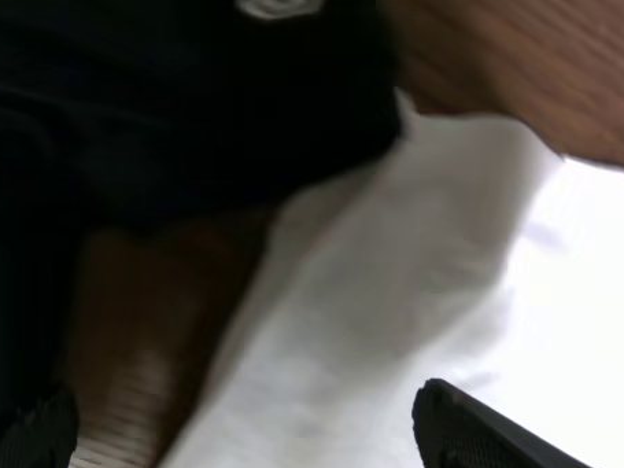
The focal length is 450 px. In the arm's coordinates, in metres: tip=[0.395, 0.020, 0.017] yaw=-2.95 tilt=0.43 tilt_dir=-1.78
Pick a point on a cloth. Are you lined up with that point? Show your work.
Cloth: at (434, 279)
Going straight down, the gripper lands at: (225, 362)
Error right in the picture ~ 0.055 m
Error up in the picture ~ 0.024 m
Picture right, in the arm's axes = (cos(yaw), sin(yaw)) = (cos(-2.95), sin(-2.95)) = (-0.982, -0.190)
Picture up, in the arm's axes = (-sin(yaw), cos(yaw)) = (0.190, -0.982)
Move = error right * picture right + error up * picture up = 0.055 * (-0.982, -0.190) + 0.024 * (0.190, -0.982) = (-0.049, -0.034) m
Target = tip + move = (0.395, 0.020) + (-0.049, -0.034) = (0.346, -0.014) m
Length of the move = sqrt((-0.049)**2 + (-0.034)**2) = 0.060 m
Lined up (within 0.02 m)? 0.060 >= 0.02, so no
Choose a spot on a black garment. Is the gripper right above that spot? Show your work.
Black garment: at (22, 120)
Going straight down, the gripper lands at: (225, 362)
Error right in the picture ~ -0.043 m
Error up in the picture ~ 0.057 m
Picture right, in the arm's axes = (cos(yaw), sin(yaw)) = (cos(-2.95), sin(-2.95)) = (-0.982, -0.190)
Picture up, in the arm's axes = (-sin(yaw), cos(yaw)) = (0.190, -0.982)
Move = error right * picture right + error up * picture up = -0.043 * (-0.982, -0.190) + 0.057 * (0.190, -0.982) = (0.053, -0.048) m
Target = tip + move = (0.395, 0.020) + (0.053, -0.048) = (0.448, -0.028) m
Length of the move = sqrt(0.053**2 + (-0.048)**2) = 0.072 m
Lined up (within 0.02 m)? 0.072 >= 0.02, so no
